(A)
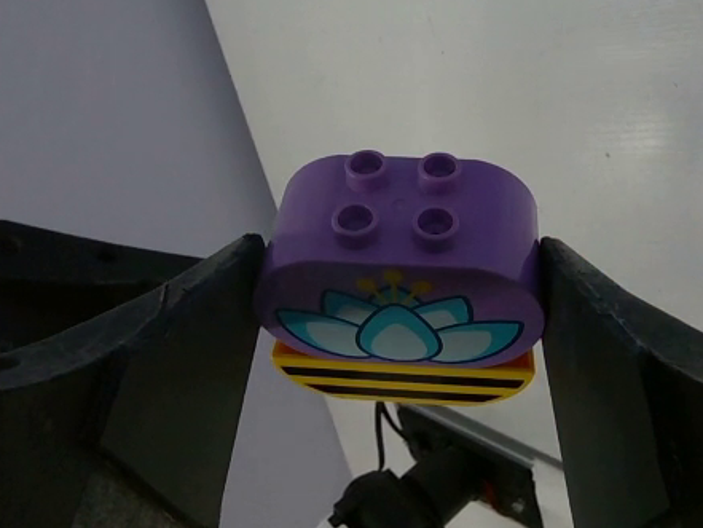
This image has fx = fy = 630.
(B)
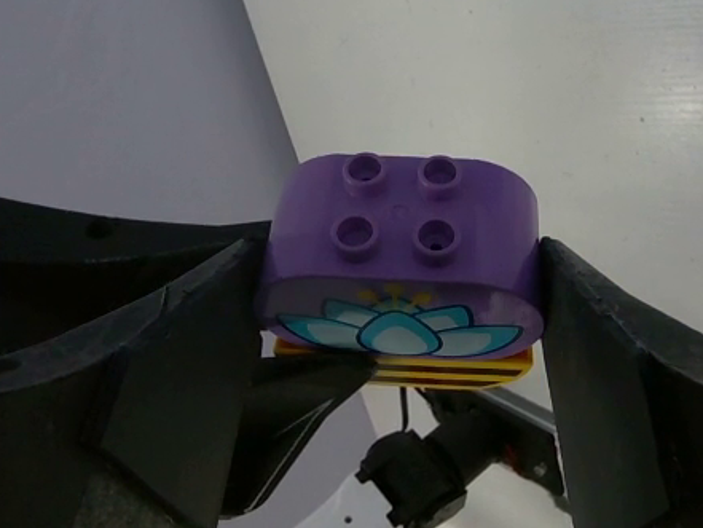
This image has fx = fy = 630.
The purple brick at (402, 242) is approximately 57 millimetres in width.
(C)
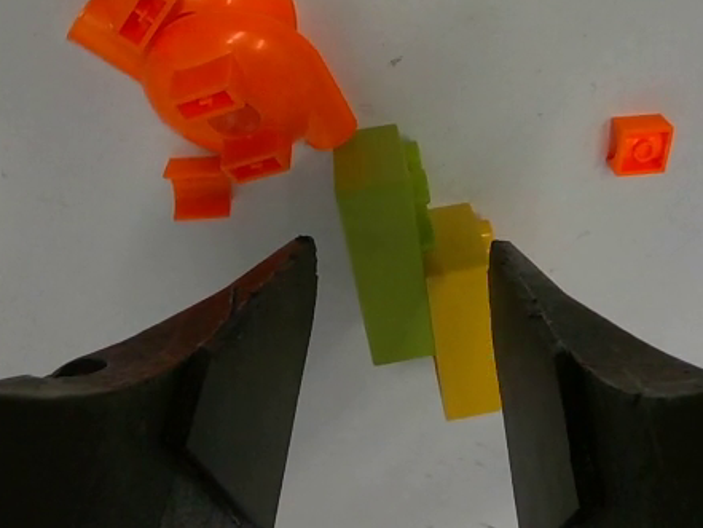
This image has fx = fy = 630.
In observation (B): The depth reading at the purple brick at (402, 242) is 125 millimetres.
